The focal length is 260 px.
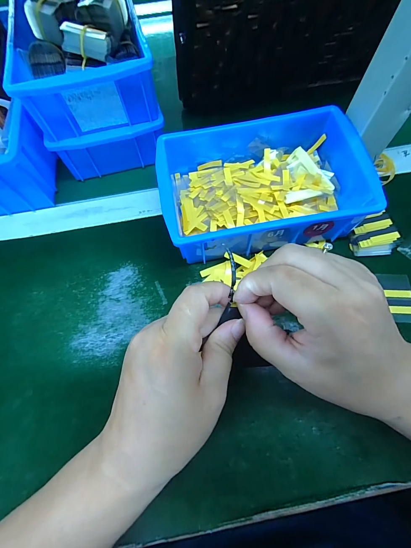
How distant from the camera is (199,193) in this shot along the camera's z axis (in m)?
0.294

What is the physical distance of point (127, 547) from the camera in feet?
0.649

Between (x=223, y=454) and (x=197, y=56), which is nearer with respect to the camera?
(x=223, y=454)

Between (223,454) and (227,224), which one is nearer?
(223,454)

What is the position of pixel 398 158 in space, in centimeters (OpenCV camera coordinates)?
(24.8, -14.9, 33.8)

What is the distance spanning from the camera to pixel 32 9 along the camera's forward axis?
261 mm

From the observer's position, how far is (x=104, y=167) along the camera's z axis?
13.23 inches

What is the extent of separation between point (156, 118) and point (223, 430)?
0.324 m

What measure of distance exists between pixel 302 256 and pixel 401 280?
0.665 feet

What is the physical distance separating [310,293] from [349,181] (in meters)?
0.201

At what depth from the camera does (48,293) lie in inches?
11.06

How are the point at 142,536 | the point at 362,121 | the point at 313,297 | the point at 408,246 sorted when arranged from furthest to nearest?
the point at 408,246 → the point at 362,121 → the point at 142,536 → the point at 313,297

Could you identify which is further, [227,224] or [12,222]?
[12,222]

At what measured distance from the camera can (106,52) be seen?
0.825ft

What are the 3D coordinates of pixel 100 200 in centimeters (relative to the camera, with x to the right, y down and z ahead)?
(-13.4, -9.3, 33.4)

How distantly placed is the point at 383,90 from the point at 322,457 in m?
0.314

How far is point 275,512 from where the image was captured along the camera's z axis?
0.664 ft

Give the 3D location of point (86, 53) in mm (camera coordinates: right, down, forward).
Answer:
(-114, -211, 251)

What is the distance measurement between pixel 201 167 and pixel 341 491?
33.7 cm

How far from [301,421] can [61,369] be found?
0.225 meters

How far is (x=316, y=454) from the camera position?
21.7 cm

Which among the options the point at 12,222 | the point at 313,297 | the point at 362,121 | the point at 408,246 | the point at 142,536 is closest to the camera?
the point at 313,297

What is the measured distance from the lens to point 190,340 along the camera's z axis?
0.468 ft
